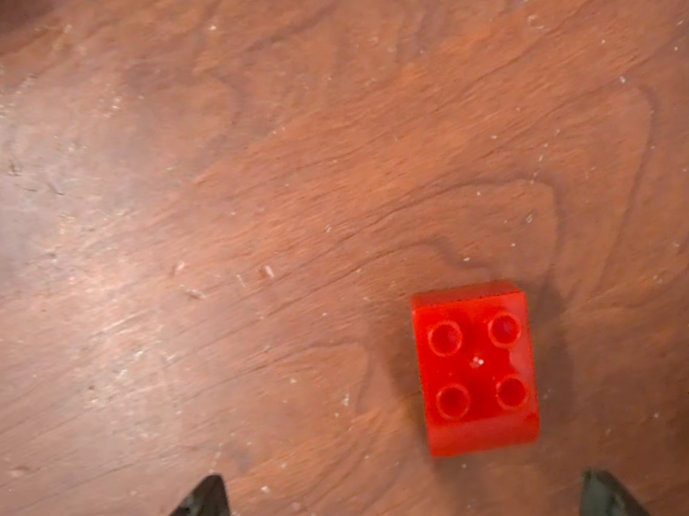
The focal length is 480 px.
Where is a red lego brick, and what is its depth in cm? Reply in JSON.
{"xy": [473, 344], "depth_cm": 13.3}
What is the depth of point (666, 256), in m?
0.151
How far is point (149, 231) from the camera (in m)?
0.146
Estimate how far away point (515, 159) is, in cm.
14.8
